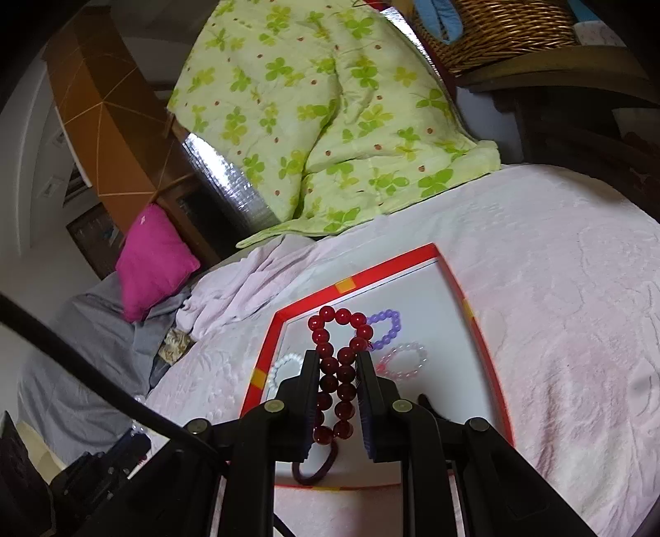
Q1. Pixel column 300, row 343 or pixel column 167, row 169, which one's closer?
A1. pixel column 300, row 343

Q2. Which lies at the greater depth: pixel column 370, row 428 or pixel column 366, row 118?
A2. pixel column 366, row 118

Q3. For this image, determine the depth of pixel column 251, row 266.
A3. 0.572 m

